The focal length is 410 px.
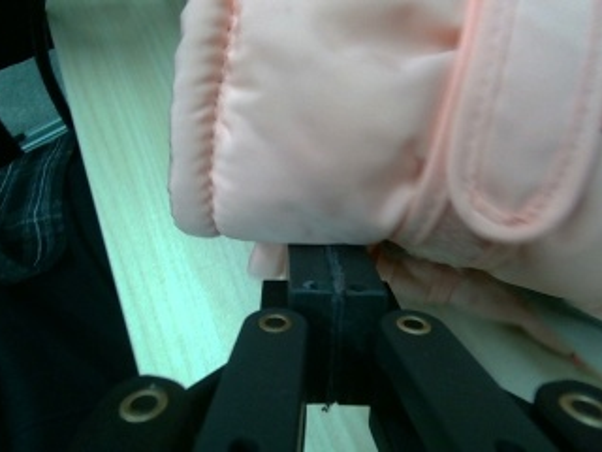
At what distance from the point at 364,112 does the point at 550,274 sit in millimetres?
48

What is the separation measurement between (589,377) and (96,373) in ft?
0.746

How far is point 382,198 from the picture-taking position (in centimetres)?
8.0

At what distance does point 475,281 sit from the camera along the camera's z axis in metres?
0.113

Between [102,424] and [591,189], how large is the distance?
0.085m

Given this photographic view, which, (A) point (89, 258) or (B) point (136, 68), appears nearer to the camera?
(B) point (136, 68)

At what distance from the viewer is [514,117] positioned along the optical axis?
0.230 feet

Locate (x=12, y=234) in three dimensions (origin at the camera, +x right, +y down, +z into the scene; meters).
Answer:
(-0.176, 0.005, 0.239)

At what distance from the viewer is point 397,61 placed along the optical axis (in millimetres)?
89

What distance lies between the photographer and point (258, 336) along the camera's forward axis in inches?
2.63

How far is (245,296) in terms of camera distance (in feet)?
0.497

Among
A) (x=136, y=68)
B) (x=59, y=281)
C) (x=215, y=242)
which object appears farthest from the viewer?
(x=59, y=281)

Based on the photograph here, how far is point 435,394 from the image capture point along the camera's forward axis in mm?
55

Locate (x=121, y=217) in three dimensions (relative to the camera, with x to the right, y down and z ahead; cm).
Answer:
(-7.9, -0.4, 17.6)

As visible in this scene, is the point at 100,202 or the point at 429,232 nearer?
the point at 429,232

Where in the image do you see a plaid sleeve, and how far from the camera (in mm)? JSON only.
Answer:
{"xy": [23, 202], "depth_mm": 250}

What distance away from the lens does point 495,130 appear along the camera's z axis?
0.071 m

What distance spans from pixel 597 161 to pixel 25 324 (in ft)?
0.868

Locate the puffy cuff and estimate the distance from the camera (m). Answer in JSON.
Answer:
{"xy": [333, 121], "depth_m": 0.074}
